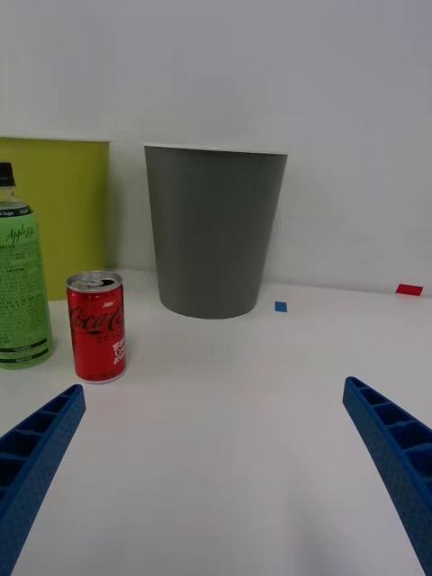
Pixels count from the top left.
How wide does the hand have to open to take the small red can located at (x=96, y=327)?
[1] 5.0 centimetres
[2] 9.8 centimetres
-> [1]
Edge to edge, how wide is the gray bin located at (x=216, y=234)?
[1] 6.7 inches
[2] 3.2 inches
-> [1]
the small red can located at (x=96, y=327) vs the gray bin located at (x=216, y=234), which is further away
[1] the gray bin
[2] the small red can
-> [1]
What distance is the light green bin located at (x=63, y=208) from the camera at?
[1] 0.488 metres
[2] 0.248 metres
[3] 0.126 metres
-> [1]
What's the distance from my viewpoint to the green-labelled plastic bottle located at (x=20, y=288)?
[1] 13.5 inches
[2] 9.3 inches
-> [1]
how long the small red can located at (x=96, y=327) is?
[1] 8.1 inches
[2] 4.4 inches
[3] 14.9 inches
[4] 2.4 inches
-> [2]
